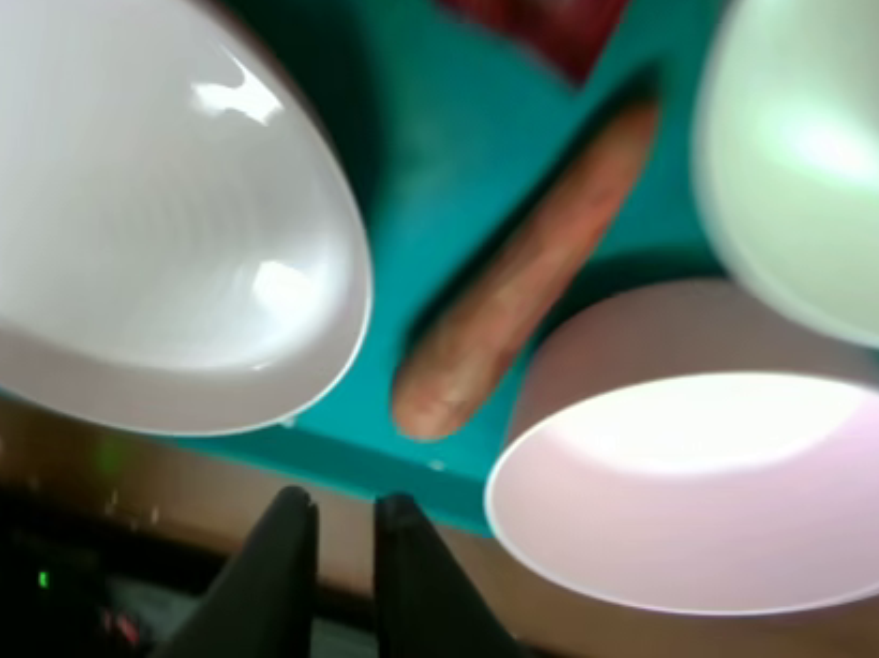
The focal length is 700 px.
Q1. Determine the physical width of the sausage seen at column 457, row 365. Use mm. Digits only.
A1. 20

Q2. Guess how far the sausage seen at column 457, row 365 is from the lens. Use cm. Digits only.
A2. 20.1

